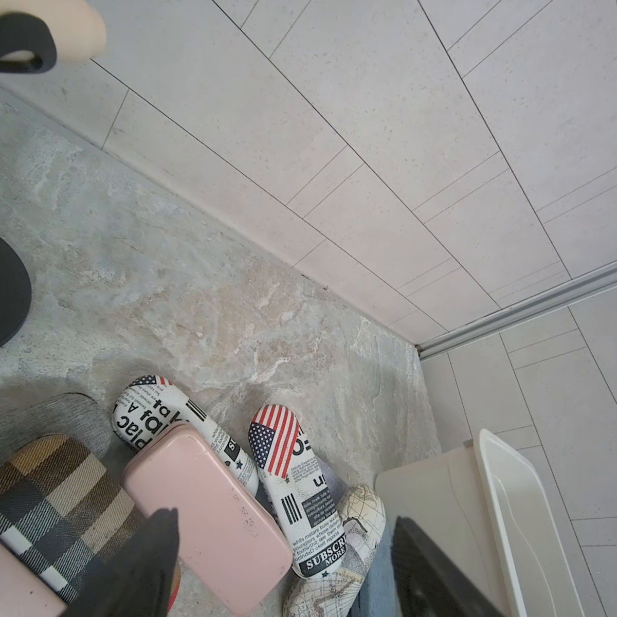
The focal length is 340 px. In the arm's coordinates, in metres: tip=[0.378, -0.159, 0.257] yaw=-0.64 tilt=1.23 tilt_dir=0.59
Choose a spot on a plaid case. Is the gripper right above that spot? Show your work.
Plaid case: pixel (57, 508)
Spot straight below the gripper: (71, 556)
Gap right in the picture: about -0.018 m
Gap up in the picture: about 0.022 m
Picture right, in the arm's axes = (cos(yaw), sin(yaw)) = (cos(-0.64), sin(-0.64)) = (0.802, -0.597)
Picture up, in the arm's axes = (-sin(yaw), cos(yaw)) = (0.597, 0.802)
Move = gap right * picture right + gap up * picture up = -0.018 * (0.802, -0.597) + 0.022 * (0.597, 0.802) = (-0.001, 0.028) m
Goal = tip + move = (0.378, -0.159) + (-0.001, 0.028) = (0.377, -0.131) m
Distance to move = sqrt((-0.001)^2 + 0.028^2) = 0.028 m
Lined up (within 0.02 m)? 0.028 >= 0.02, so no
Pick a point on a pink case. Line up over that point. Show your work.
Pink case: pixel (235, 549)
Spot straight below the gripper: (71, 556)
Gap right in the picture: about 0.129 m
Gap up in the picture: about 0.010 m
Picture right, in the arm's axes = (cos(yaw), sin(yaw)) = (cos(-0.64), sin(-0.64)) = (0.802, -0.597)
Picture up, in the arm's axes = (-sin(yaw), cos(yaw)) = (0.597, 0.802)
Move = gap right * picture right + gap up * picture up = 0.129 * (0.802, -0.597) + 0.010 * (0.597, 0.802) = (0.109, -0.069) m
Goal = tip + move = (0.378, -0.159) + (0.109, -0.069) = (0.487, -0.228) m
Distance to move = sqrt(0.109^2 + (-0.069)^2) = 0.129 m
Lined up to begin with (within 0.02 m)? 0.129 >= 0.02, so no
